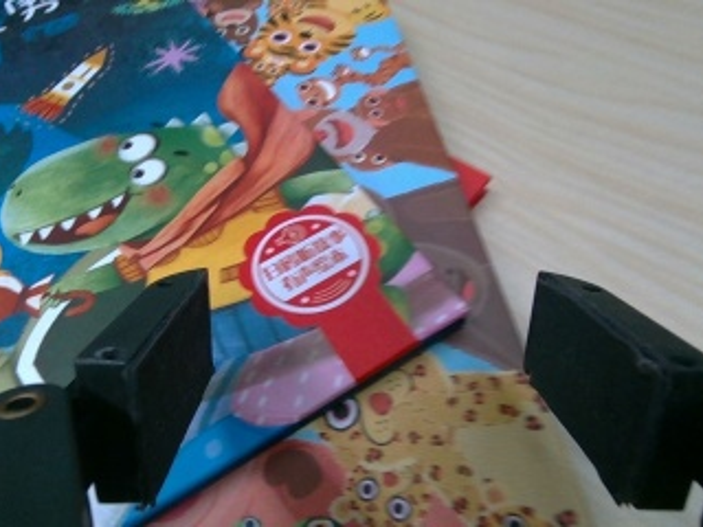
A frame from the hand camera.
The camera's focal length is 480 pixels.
How far is the red seal near (319, 264) from the leopard-patterned book near (407, 451)?
Answer:
approx. 52 mm
Which one is less deep in the scene, the leopard-patterned book near (407, 451) or the red seal near (319, 264)?
Answer:
the leopard-patterned book
Depth estimate for the surface at (491, 471), please.
Answer:
approx. 105 mm
Say the depth of the surface at (183, 174).
Answer:
approx. 146 mm
For this image, determine the depth of the surface at (523, 207).
Answer:
approx. 181 mm
Which is further into the scene, the surface at (126, 66) or the surface at (651, 345)?
Answer:
the surface at (126, 66)
I want to know how far the surface at (183, 174) is from the surface at (651, 345).
Answer:
approx. 128 mm
